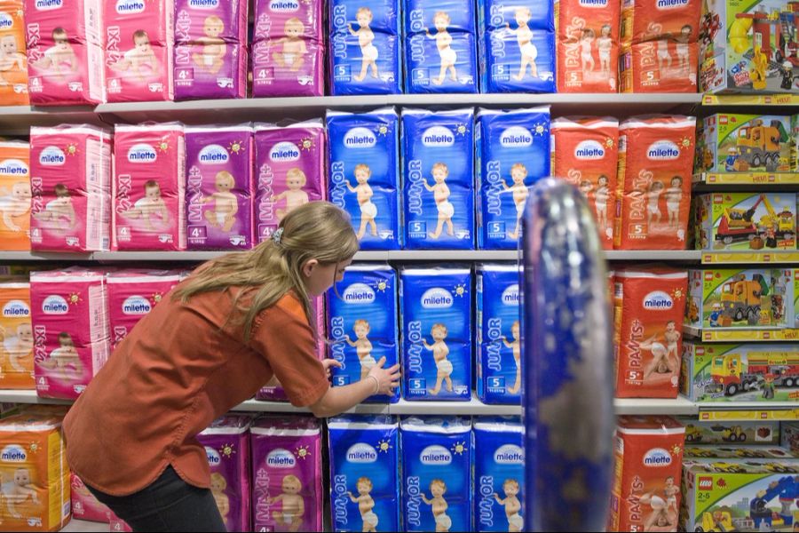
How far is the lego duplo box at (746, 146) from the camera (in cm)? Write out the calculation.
Endpoints: (696, 141), (795, 141)
Actual size ~ 38.8 cm
Size in the image = 795 - 696 = 99 px
Focal length ~ 460 px
Depth = focal length * actual size / size in the image = 460 * 38.8 / 99 = 180.3 cm
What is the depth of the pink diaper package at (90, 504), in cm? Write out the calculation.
Endpoints: (70, 482), (109, 522)
Actual size ~ 23.8 cm
Size in the image = sqrt((109 - 70)**2 + (522 - 482)**2) = 56 px
Depth = focal length * actual size / size in the image = 460 * 23.8 / 56 = 195.5 cm
